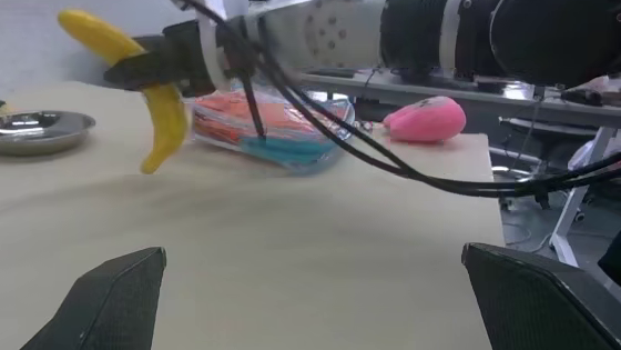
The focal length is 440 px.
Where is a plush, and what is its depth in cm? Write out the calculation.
Position in the image: (429, 121)
Edge pixels: (391, 136), (461, 110)
Size in pixels = √((461 - 391)² + (136 - 110)²) = 75 px
Real size ≈ 9.3 cm
Depth = focal length × real size / size in pixels = 440 × 9.3 / 75 = 54.6 cm
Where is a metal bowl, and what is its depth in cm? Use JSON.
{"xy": [11, 132], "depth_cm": 52.4}
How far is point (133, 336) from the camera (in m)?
0.078
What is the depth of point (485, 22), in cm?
26.6
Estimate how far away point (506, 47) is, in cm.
25.6
